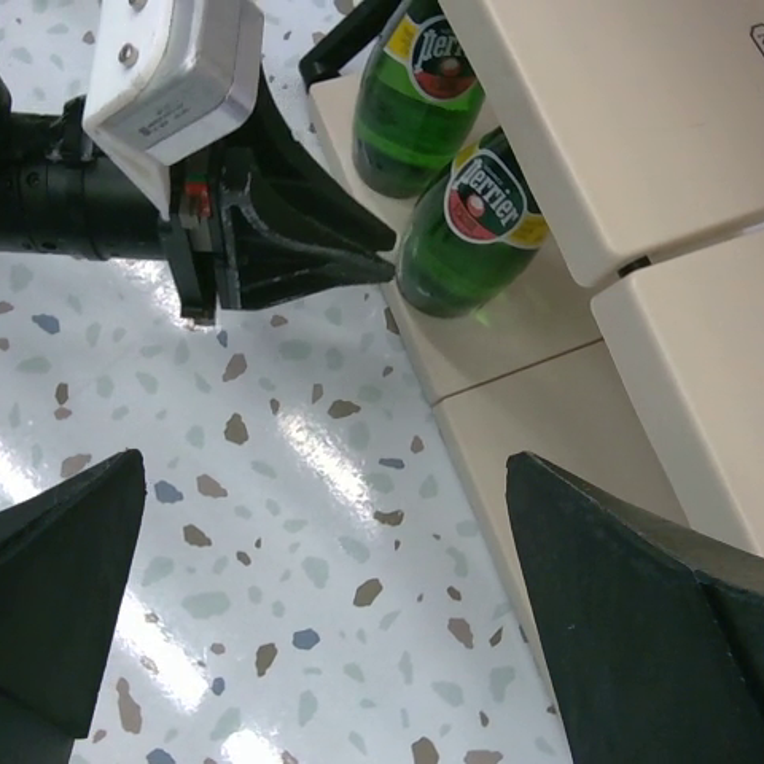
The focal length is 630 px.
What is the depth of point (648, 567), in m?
0.08
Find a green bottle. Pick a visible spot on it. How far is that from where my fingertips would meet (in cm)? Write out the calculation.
Where the fingertips would meet: pixel (323, 467), depth: about 14.9 cm
Green bottle: pixel (420, 96), depth: about 31.3 cm
Forward = object depth - fingertip depth = 31.3 - 14.9 = 16.4 cm
Right of the fingertips: about 4.7 cm
Down from the fingertips: about -16.7 cm
Distance = sqrt(forward^2 + right^2 + down^2) = sqrt(16.4^2 + 4.7^2 + (-16.7)^2) = 23.9 cm
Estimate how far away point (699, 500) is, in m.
0.18
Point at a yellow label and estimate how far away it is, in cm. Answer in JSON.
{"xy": [400, 46], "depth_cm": 30.2}
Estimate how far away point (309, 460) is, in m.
0.40
